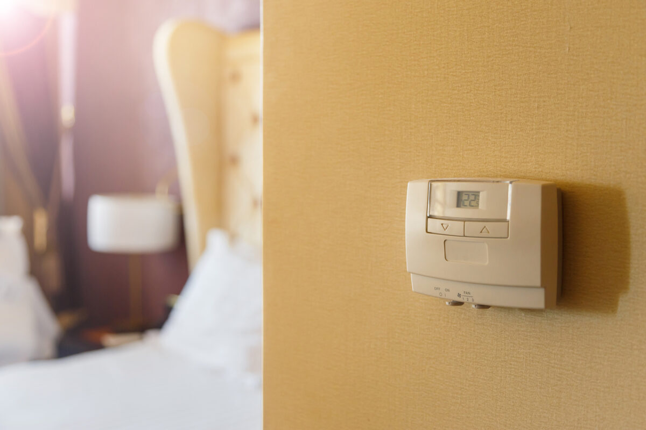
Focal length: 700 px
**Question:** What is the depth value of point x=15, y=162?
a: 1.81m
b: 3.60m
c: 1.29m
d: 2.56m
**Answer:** b

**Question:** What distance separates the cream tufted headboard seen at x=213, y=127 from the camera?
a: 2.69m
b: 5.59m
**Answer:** a

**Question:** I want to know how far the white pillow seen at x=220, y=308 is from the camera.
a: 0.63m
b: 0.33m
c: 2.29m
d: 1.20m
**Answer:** c

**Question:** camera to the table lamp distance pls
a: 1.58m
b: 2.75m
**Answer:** b

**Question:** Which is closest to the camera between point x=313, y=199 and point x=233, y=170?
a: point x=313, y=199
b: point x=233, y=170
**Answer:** a

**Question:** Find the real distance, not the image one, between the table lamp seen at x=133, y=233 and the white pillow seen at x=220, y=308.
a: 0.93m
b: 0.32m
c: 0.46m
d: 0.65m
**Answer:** d

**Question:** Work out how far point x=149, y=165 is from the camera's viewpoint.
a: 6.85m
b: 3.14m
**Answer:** b

